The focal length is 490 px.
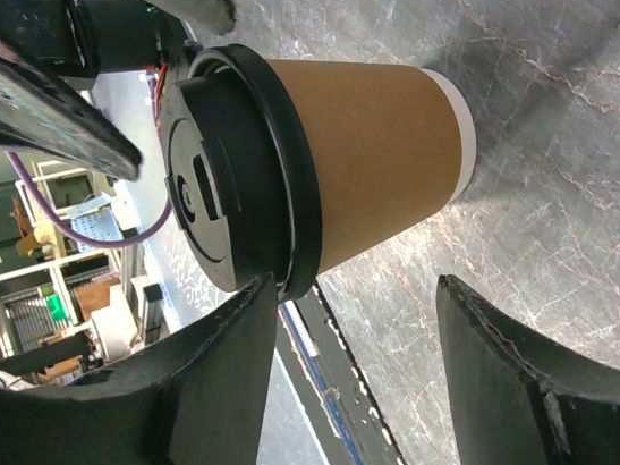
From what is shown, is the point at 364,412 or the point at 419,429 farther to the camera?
the point at 364,412

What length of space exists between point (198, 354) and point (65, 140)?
8.0 centimetres

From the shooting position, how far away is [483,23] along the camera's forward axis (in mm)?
172

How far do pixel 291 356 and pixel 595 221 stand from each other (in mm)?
305

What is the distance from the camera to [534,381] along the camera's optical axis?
68 millimetres

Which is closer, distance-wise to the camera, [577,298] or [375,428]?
[577,298]

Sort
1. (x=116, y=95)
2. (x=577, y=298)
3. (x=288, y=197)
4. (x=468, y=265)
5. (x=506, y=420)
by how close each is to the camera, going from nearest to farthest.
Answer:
(x=506, y=420) < (x=288, y=197) < (x=577, y=298) < (x=468, y=265) < (x=116, y=95)

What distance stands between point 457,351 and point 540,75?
10.2cm

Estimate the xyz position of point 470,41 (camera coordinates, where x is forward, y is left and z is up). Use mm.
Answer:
(179, -61, 72)

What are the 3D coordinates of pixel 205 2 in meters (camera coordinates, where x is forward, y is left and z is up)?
(0.165, 0.034, 0.076)

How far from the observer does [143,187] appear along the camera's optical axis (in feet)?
2.41

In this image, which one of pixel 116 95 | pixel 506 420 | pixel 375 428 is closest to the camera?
pixel 506 420

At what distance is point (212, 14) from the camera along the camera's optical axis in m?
0.17

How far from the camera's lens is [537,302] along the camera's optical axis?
0.605ft

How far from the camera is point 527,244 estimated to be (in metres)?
0.18

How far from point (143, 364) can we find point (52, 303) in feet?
13.39

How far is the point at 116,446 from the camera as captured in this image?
0.06 m

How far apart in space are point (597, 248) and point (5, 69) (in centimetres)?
17.6

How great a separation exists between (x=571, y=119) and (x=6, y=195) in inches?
221.52

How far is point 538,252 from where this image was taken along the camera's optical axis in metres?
0.18

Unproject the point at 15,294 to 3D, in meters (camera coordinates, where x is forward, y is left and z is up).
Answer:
(3.683, 2.067, -0.437)

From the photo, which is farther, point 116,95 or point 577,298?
point 116,95

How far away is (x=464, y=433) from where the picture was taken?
107mm
